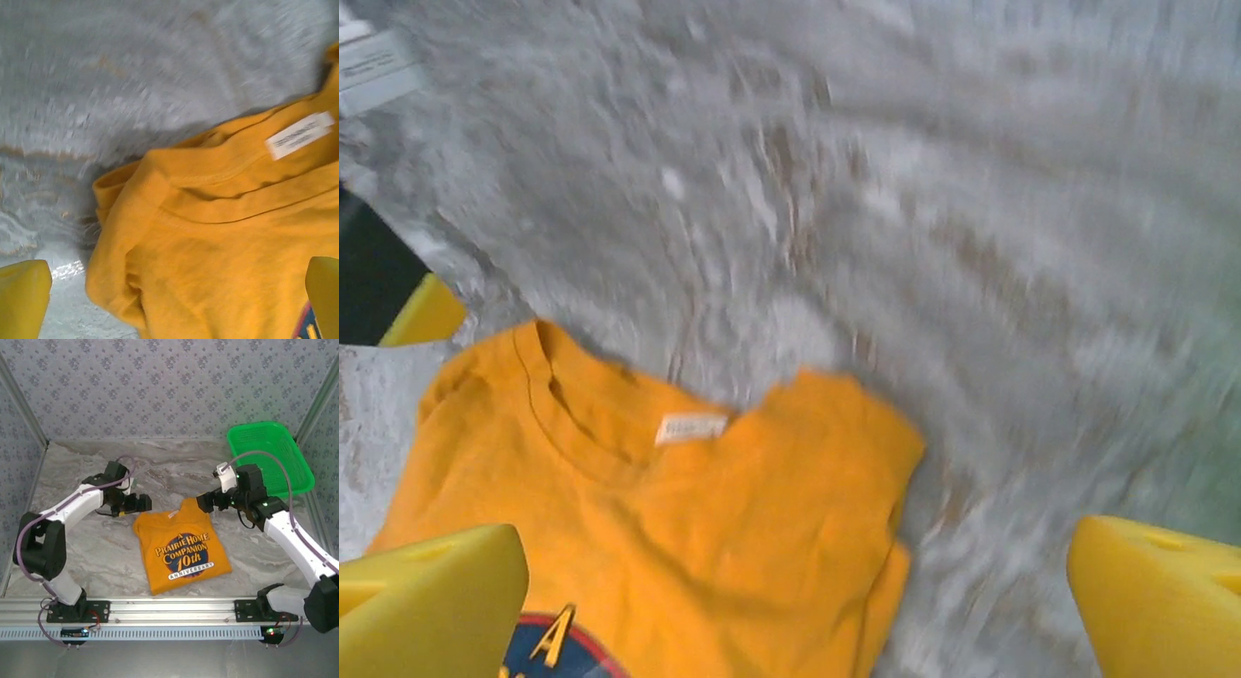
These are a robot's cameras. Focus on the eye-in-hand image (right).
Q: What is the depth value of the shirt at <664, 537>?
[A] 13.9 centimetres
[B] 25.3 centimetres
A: B
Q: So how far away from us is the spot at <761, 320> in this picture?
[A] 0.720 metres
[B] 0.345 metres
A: B
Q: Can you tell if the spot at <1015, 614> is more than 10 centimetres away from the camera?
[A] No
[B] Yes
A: B
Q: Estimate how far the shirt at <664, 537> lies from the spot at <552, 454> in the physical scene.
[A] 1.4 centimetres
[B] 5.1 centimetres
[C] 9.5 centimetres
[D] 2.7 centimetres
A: C
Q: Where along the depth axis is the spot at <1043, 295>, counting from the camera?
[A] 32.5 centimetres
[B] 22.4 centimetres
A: A
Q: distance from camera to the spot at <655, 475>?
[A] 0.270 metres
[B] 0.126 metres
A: A
